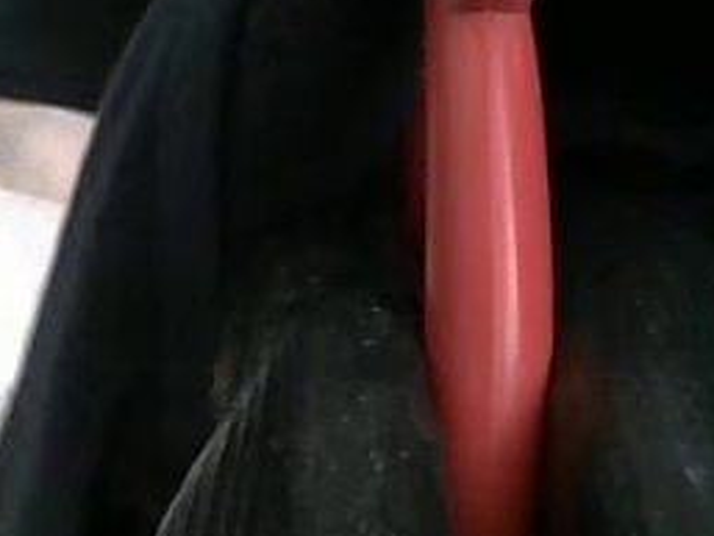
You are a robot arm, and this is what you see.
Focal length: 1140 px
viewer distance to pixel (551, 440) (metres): 0.066
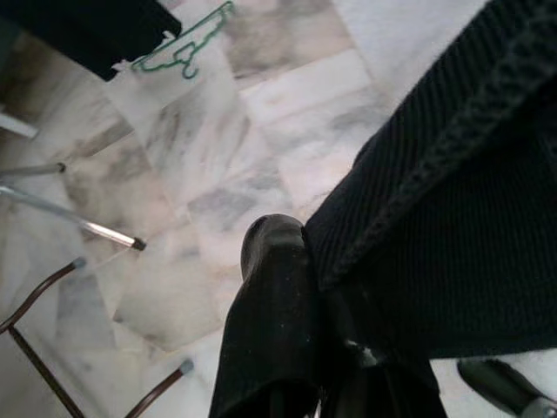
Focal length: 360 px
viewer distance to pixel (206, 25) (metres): 0.965
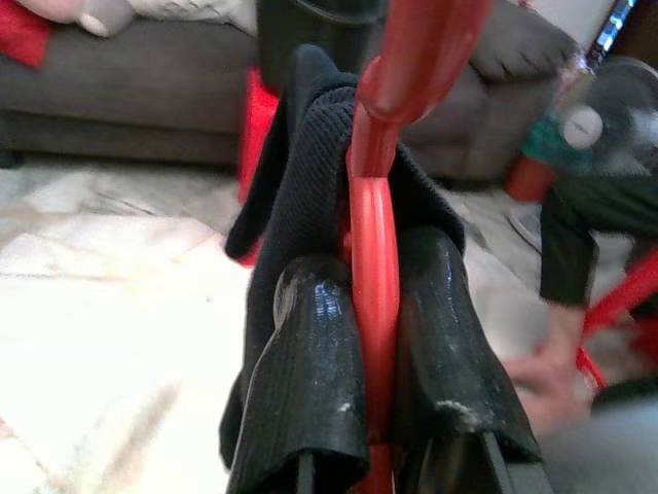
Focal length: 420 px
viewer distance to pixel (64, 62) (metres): 1.029
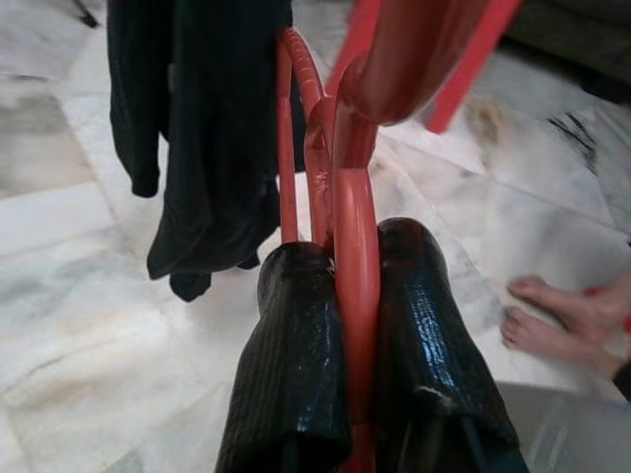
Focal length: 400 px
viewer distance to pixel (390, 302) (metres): 0.066
